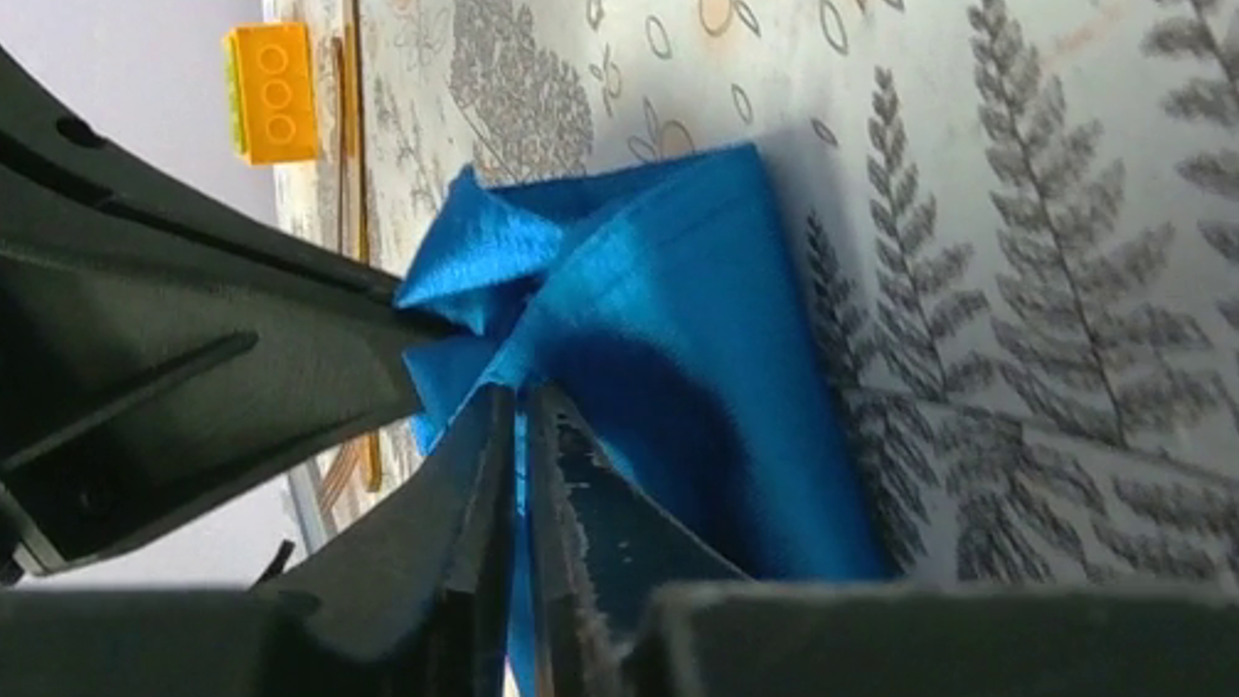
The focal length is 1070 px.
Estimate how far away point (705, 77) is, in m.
0.147
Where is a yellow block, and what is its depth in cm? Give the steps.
Position in the image: (264, 48)
Opposite edges: (266, 26), (277, 163)
Span in pixels = √((277 - 266)² + (163 - 26)²) = 137 px
True span ≈ 6.3 cm
Distance from the camera = focal length · true span / span in pixels = 1070 · 6.3 / 137 = 49.2 cm
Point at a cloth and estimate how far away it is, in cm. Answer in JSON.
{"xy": [612, 282], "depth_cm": 12.4}
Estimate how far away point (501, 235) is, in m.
0.153
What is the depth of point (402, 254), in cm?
34.9
